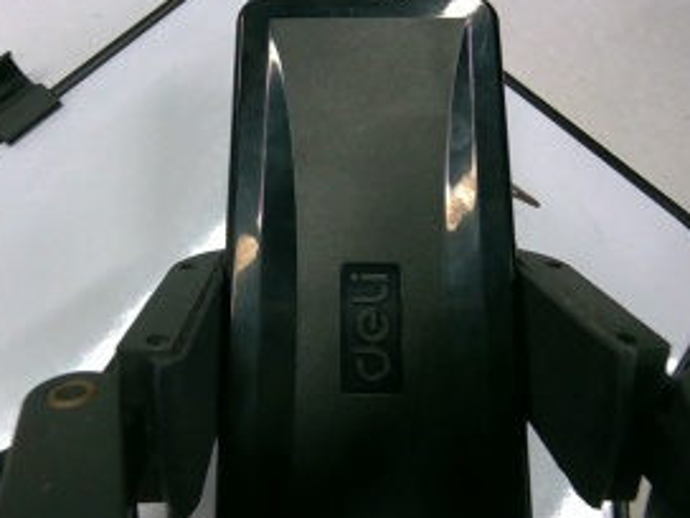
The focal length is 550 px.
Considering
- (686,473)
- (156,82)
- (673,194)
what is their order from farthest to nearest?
(673,194) > (156,82) > (686,473)

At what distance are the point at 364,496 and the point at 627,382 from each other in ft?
0.121

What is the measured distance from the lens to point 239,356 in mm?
79

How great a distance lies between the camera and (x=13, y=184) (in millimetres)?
125

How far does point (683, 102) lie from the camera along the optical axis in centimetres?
17.2

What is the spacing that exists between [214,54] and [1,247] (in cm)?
7.1

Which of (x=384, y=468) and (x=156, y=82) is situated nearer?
(x=384, y=468)

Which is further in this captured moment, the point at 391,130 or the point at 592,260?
the point at 592,260

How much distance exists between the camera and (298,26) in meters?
0.089

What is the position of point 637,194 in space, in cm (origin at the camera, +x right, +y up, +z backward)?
(7.9, 1.8, -15.3)

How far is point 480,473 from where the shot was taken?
77 mm

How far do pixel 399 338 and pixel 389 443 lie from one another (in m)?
0.015

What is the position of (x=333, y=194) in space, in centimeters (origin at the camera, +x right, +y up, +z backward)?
(-0.2, 1.0, -8.4)

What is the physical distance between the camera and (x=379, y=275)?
8.2 cm

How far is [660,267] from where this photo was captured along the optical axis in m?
0.147

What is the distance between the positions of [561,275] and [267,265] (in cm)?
4.3

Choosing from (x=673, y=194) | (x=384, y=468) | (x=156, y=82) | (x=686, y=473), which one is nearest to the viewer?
(x=686, y=473)

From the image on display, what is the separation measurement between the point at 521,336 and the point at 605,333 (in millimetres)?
18

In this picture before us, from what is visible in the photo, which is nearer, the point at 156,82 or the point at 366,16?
the point at 366,16

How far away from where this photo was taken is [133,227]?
12.7cm

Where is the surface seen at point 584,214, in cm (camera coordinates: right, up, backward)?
(6.3, 1.2, -14.8)

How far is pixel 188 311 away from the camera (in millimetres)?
72

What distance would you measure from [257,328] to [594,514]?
9.3cm
